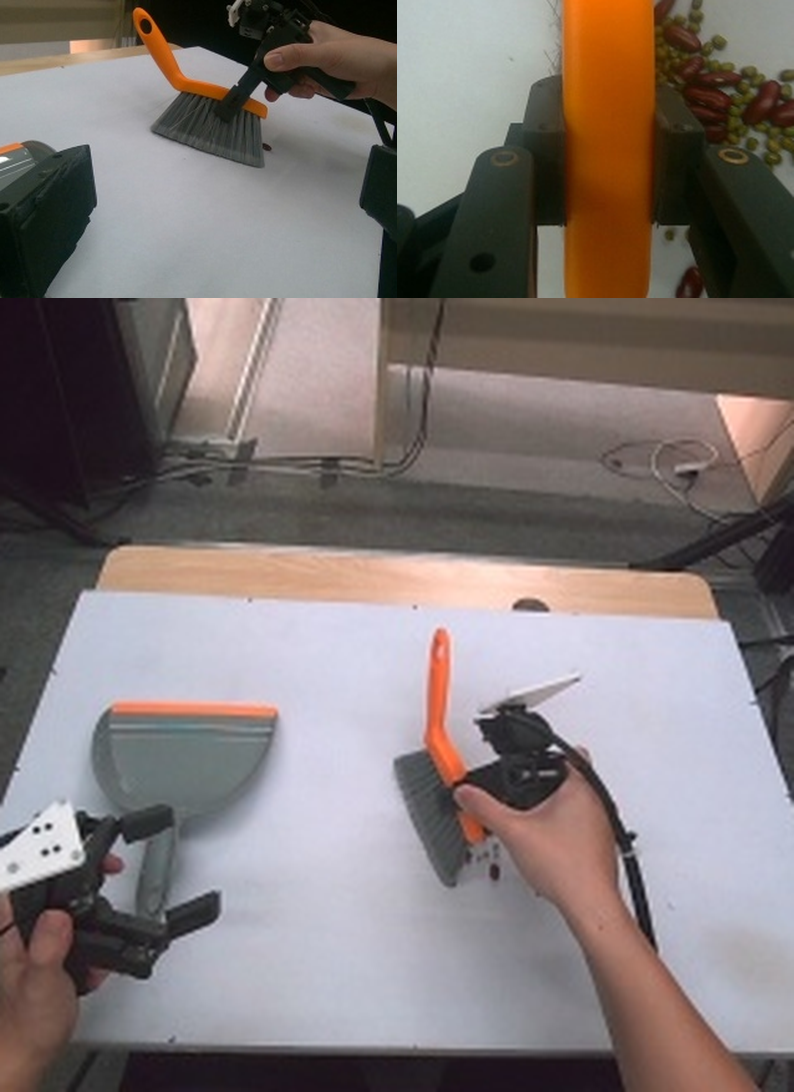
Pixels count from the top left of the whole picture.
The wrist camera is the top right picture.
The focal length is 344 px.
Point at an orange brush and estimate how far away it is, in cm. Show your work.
Position in the image: (607, 38)
Edges: (564, 109), (654, 108)
Apparent size = √((654 − 564)² + (109 − 108)²) = 90 px
True size ≈ 2.1 cm
Depth = focal length × true size ÷ apparent size = 344 × 2.1 ÷ 90 = 8.0 cm
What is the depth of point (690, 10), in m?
0.129
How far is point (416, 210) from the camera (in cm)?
18.5
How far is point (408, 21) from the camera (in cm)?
18.8
